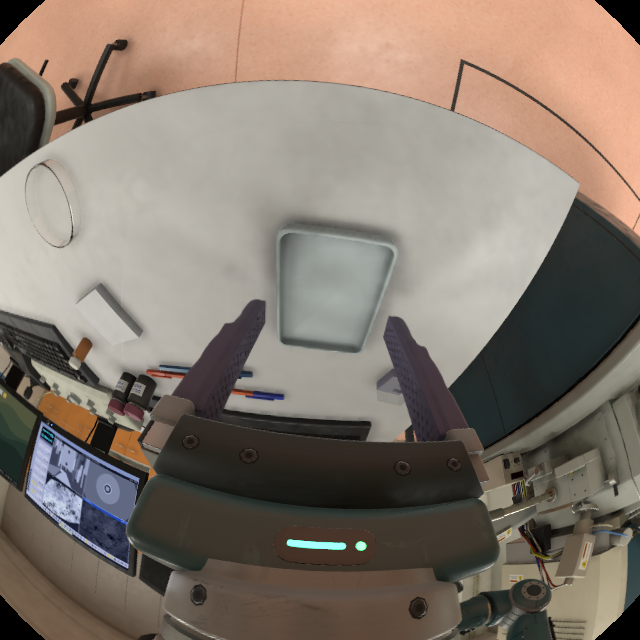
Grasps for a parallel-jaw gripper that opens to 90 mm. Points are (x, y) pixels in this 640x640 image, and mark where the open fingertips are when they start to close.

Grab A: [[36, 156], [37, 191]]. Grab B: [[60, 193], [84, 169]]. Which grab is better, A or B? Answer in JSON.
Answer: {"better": "B", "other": "slips"}

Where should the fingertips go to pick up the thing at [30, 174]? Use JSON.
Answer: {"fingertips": [[65, 228], [75, 250]]}

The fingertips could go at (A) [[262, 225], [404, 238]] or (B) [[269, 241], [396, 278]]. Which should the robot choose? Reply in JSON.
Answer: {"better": "B", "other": "off_balance"}

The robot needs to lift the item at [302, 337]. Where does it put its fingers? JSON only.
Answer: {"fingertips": [[268, 287], [387, 303]]}

